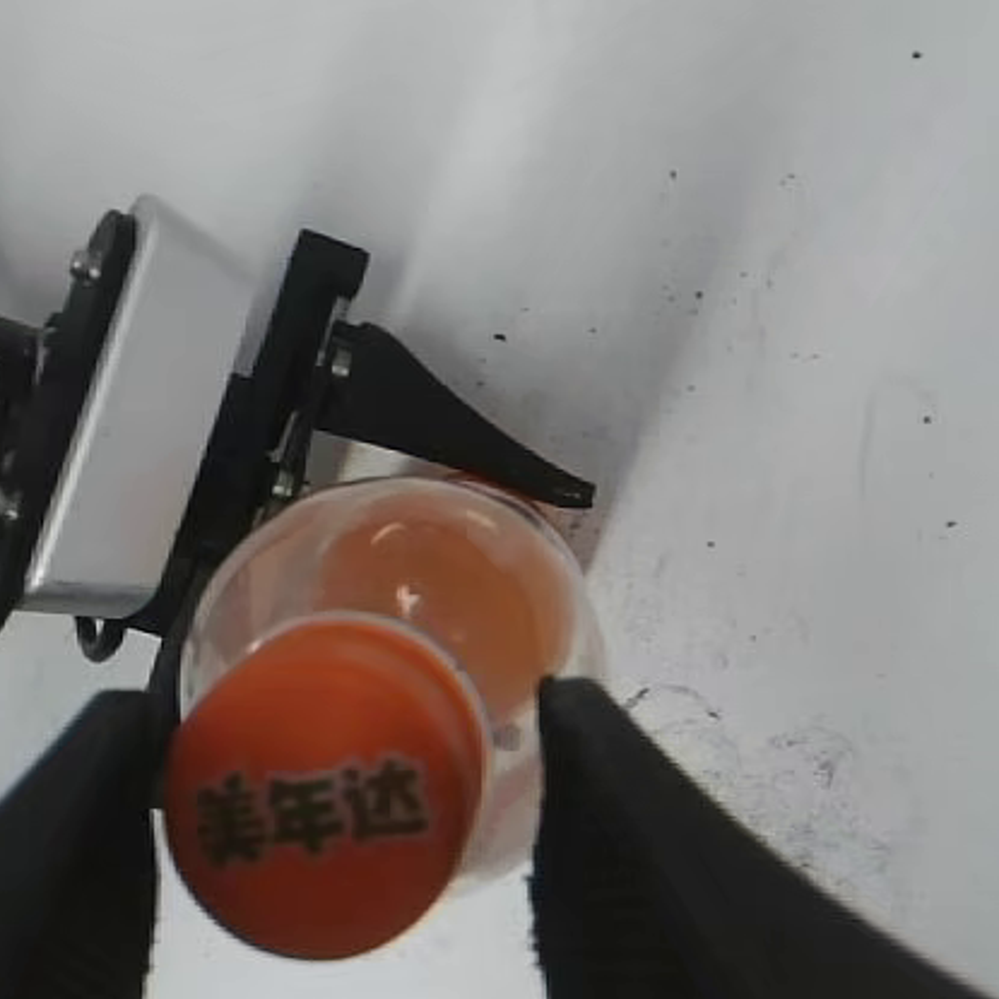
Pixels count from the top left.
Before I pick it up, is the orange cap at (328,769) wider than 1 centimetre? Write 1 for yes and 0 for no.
1
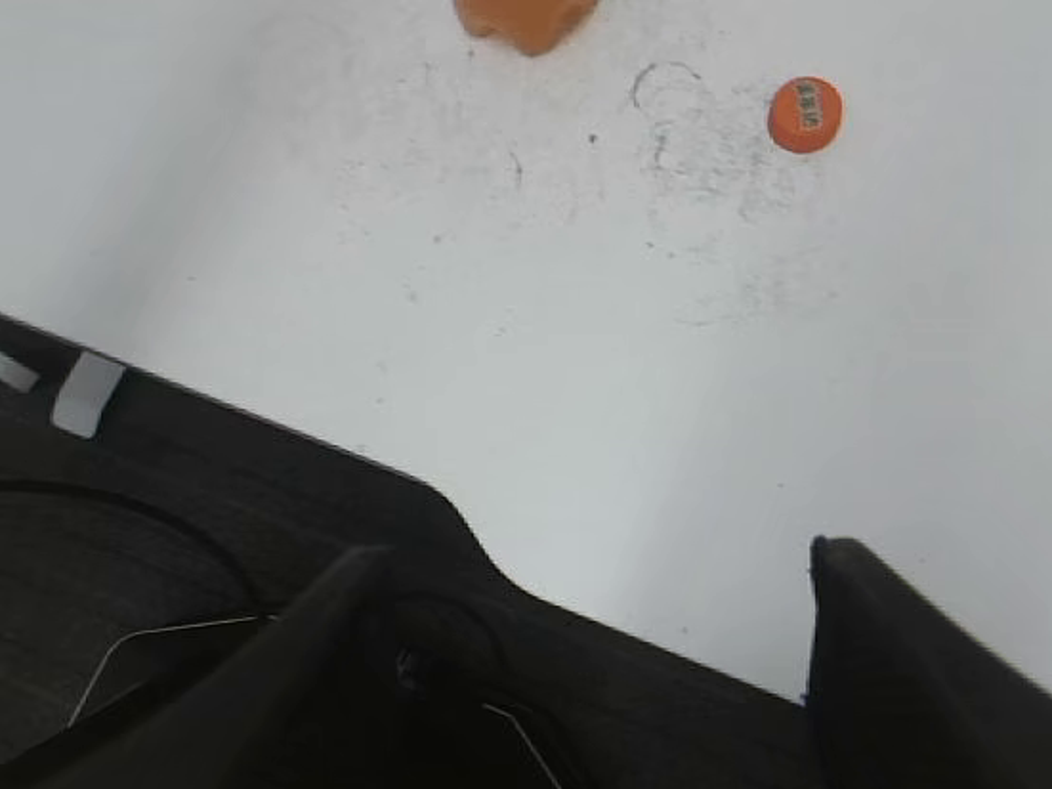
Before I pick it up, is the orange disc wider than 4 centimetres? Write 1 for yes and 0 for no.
0
